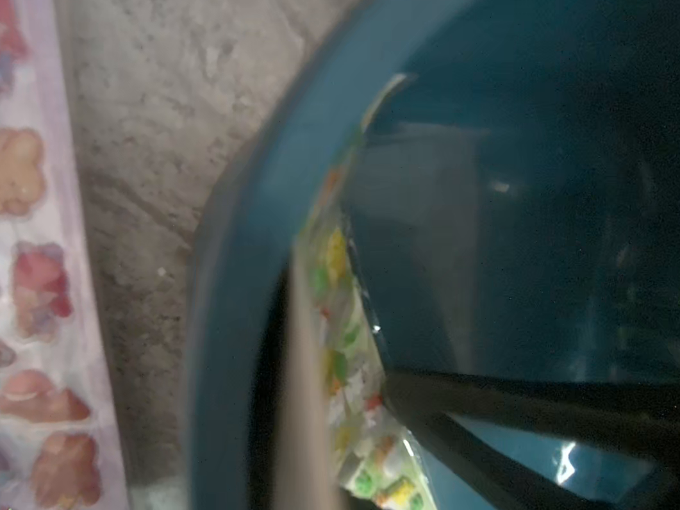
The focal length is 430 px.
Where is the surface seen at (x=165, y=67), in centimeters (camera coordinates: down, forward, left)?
(-3.6, 8.8, 3.6)

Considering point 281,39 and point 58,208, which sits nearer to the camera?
point 58,208

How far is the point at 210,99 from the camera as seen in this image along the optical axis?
0.308 feet

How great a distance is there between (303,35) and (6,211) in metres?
0.07

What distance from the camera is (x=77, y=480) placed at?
3.51 inches

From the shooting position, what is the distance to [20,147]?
7.5 cm

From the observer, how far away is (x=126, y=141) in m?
0.09

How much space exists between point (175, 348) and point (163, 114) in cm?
5.0

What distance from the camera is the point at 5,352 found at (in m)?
0.08

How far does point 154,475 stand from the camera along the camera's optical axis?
10.0 centimetres

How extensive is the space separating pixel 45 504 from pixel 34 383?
3.0 cm

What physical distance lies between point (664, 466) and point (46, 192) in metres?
0.13

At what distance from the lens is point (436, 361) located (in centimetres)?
13.1

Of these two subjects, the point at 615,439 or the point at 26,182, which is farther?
the point at 615,439

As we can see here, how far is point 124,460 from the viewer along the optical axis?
9.5 cm

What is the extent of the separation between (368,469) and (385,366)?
0.03 metres

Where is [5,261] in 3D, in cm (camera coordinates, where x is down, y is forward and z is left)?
(0.1, 7.6, 6.7)

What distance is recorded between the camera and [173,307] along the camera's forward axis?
3.79 inches

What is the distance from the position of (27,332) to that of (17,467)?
0.103ft

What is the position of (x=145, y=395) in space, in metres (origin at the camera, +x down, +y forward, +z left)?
(0.032, 0.096, 0.048)

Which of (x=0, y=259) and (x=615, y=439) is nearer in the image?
(x=0, y=259)
